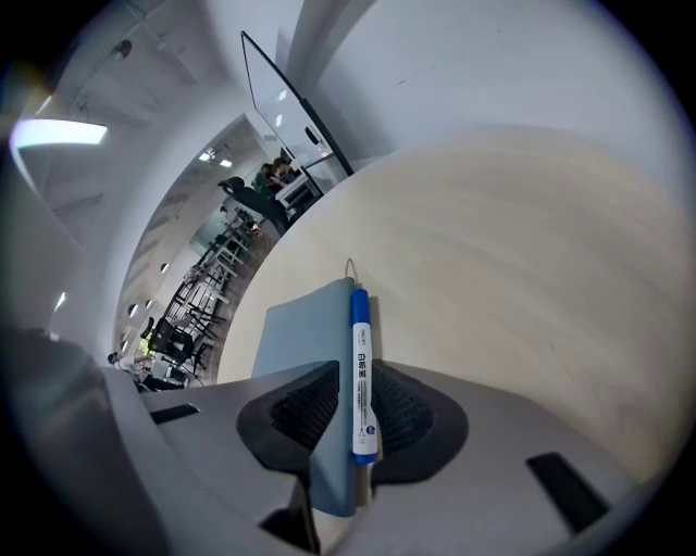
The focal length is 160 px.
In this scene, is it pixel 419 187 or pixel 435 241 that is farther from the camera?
pixel 419 187

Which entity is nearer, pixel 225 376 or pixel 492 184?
pixel 492 184

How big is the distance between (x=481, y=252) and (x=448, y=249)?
0.109ft

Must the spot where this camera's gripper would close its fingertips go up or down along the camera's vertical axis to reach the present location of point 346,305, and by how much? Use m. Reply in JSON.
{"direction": "up", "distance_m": 0.025}

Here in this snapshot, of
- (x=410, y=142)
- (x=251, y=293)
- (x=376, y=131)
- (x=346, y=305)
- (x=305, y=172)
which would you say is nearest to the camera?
(x=346, y=305)

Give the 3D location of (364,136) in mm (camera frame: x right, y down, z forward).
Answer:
(102, -1026, 954)

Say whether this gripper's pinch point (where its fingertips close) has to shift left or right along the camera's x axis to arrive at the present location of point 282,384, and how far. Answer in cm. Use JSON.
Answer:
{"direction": "left", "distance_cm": 2.6}

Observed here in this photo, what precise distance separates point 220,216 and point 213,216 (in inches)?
8.35

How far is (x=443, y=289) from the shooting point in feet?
0.439

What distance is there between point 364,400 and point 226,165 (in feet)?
20.250

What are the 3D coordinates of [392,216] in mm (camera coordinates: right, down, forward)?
(66, -100, 249)

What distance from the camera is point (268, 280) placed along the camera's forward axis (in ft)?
1.218

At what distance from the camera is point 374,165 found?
1.766 feet

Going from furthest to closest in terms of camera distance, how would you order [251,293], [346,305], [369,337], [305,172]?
[305,172] → [251,293] → [346,305] → [369,337]

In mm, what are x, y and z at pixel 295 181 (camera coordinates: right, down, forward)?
(-854, -1504, 2247)

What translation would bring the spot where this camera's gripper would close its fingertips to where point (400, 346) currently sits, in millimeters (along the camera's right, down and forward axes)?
(48, 2, 18)

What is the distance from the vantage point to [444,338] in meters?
0.110

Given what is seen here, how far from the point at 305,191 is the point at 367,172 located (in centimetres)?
89.8

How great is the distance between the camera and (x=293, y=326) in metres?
0.196

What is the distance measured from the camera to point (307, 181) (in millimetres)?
2158

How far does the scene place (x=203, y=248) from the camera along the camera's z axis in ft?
13.911

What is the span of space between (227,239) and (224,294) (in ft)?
6.191

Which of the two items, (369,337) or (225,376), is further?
(225,376)

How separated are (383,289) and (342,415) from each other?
12.5 cm

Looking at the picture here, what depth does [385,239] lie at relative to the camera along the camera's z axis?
0.726 feet

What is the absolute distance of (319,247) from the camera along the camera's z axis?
32.0 cm

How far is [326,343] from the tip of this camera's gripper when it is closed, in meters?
0.050
